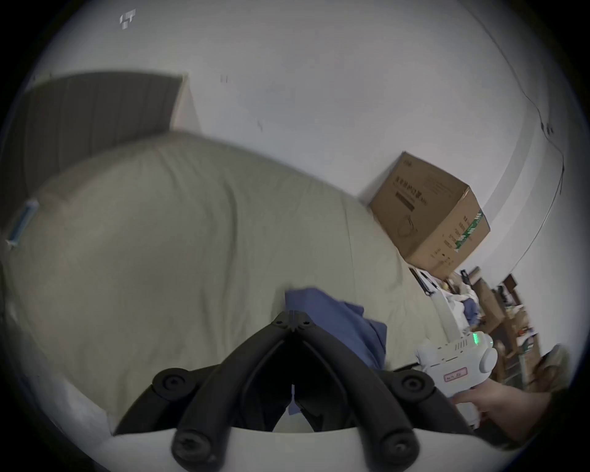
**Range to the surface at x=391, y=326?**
36.9 centimeters

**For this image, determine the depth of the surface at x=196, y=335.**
18.7 centimeters

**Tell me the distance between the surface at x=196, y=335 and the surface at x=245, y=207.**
35.6 centimeters

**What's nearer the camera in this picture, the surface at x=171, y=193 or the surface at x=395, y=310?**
the surface at x=171, y=193

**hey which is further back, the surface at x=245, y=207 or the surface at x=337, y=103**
the surface at x=337, y=103

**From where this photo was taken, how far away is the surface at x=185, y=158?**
54.6 centimeters

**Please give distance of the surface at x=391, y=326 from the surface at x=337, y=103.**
112.0 centimeters

